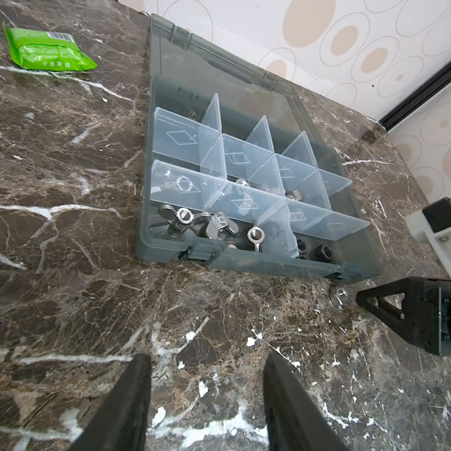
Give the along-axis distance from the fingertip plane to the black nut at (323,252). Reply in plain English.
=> Measured along the approach axis, the fingertips are short of the black nut at (323,252) by 8.6 inches.
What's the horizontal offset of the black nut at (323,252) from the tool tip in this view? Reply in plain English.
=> With respect to the gripper tips, the lateral displacement of the black nut at (323,252) is 6.2 inches right.
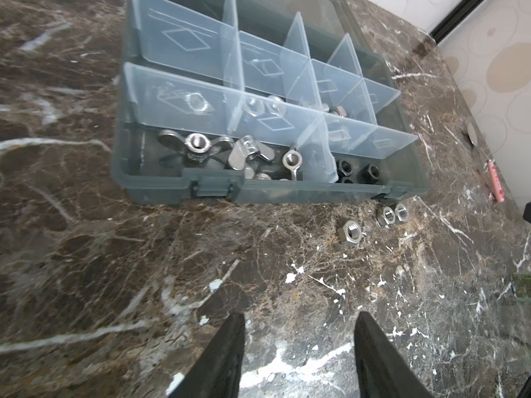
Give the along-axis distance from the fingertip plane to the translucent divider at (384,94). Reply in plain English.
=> Measured along the approach axis, the fingertips are short of the translucent divider at (384,94) by 10.1 inches.
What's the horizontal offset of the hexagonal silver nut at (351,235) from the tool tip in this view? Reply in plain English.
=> With respect to the gripper tips, the lateral displacement of the hexagonal silver nut at (351,235) is 2.4 inches right.
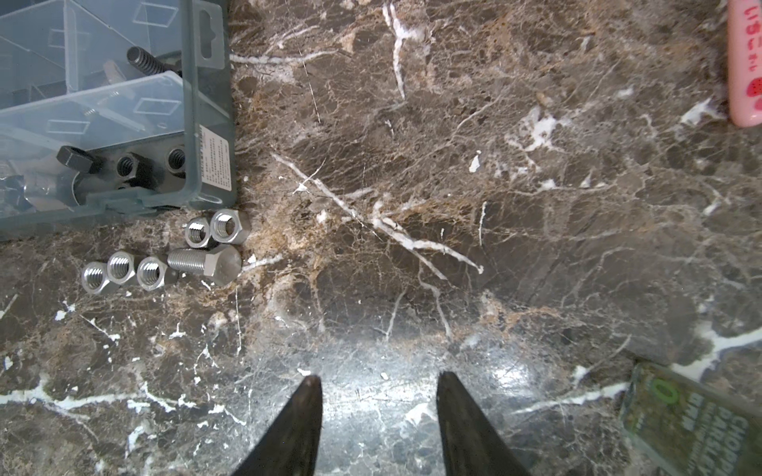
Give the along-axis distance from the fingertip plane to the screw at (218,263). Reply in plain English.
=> Measured along the approach axis, the fingertips are short of the screw at (218,263) by 3.7 inches.
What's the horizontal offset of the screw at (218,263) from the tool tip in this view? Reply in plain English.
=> With respect to the gripper tips, the lateral displacement of the screw at (218,263) is 4.3 inches left.
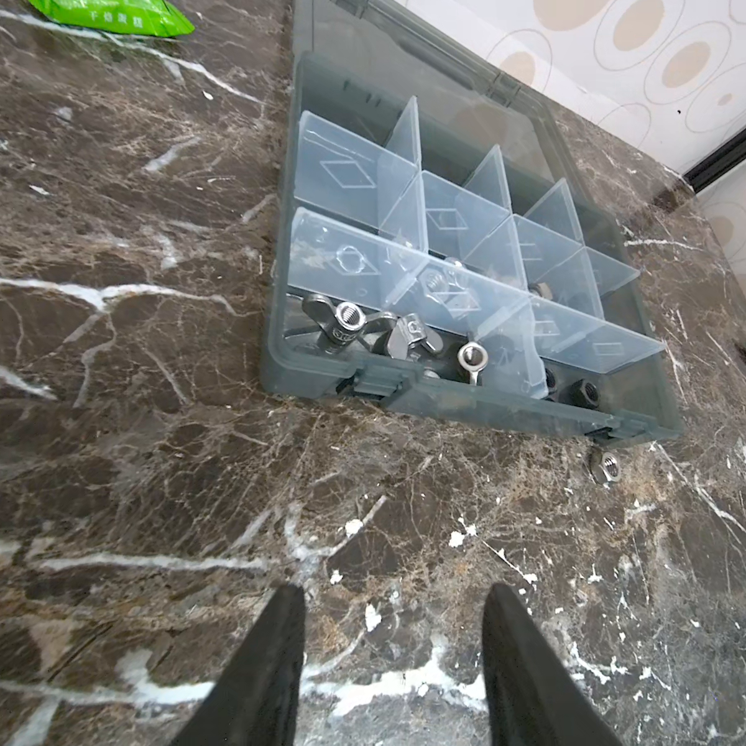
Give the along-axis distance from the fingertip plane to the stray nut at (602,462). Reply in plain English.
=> Measured along the approach axis, the fingertips are short of the stray nut at (602,462) by 7.2 inches.
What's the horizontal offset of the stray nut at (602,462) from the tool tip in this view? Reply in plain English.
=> With respect to the gripper tips, the lateral displacement of the stray nut at (602,462) is 6.2 inches right.
